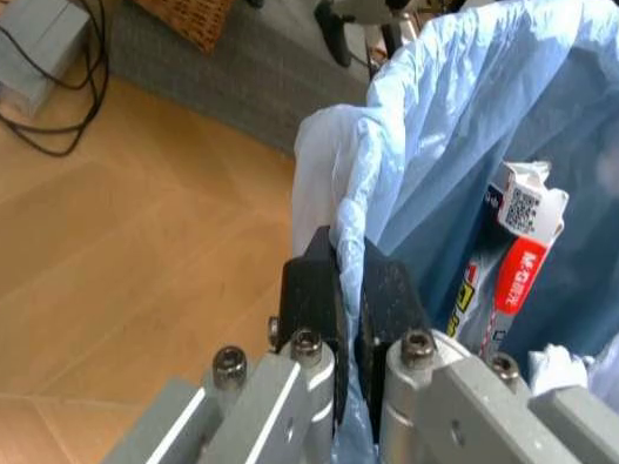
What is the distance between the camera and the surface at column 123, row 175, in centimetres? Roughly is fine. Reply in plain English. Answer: The distance from the camera to the surface at column 123, row 175 is 85cm.
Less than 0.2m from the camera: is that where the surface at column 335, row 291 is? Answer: Yes
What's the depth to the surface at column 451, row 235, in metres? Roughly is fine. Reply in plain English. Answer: The surface at column 451, row 235 has a depth from the camera of 0.21m.
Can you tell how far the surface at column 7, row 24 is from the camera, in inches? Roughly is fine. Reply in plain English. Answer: The surface at column 7, row 24 is at a depth of 31in.
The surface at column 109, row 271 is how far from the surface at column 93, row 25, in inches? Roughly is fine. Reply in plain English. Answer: The distance from the surface at column 93, row 25 to the surface at column 109, row 271 is 20in.
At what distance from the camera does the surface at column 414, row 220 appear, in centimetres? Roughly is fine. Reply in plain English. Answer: In this image, the depth of the surface at column 414, row 220 is roughly 19cm.
